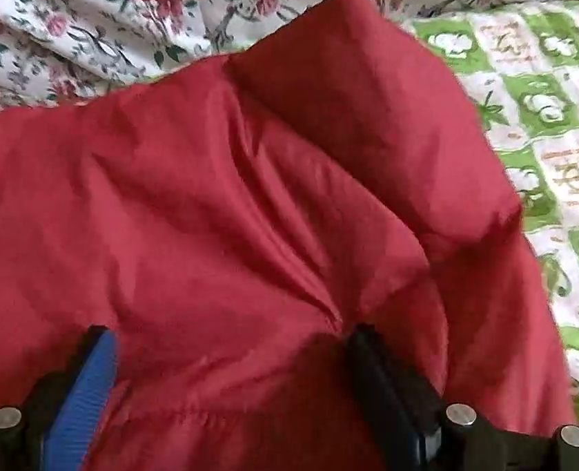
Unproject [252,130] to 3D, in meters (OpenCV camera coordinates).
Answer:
(-0.011, -0.032, 0.127)

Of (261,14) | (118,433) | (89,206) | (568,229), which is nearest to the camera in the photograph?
(118,433)

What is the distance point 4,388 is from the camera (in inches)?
3.70

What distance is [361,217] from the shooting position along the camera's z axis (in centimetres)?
11.8

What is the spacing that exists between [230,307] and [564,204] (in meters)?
0.17

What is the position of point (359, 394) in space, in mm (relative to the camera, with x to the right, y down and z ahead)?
(19, 40, 102)

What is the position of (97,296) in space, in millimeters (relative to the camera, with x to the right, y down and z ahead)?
(-54, 18, 111)

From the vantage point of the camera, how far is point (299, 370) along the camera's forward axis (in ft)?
0.36

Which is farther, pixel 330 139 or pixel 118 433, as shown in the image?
pixel 330 139

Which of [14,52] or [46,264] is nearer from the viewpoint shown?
[46,264]

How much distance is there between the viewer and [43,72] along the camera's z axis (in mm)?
252

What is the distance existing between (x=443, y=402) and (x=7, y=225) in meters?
0.14

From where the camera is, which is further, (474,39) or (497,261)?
(474,39)

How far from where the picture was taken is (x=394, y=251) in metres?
0.12

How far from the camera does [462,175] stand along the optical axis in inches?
4.74

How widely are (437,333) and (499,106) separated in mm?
155

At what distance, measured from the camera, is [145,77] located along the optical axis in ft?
0.88

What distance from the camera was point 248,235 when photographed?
0.383 ft

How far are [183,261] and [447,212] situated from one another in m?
0.08

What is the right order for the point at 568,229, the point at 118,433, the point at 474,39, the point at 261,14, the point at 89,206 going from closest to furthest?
the point at 118,433 → the point at 89,206 → the point at 568,229 → the point at 474,39 → the point at 261,14

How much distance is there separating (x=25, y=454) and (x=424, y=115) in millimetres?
128

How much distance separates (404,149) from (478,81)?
0.447 feet

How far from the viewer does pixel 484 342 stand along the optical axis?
10.1cm
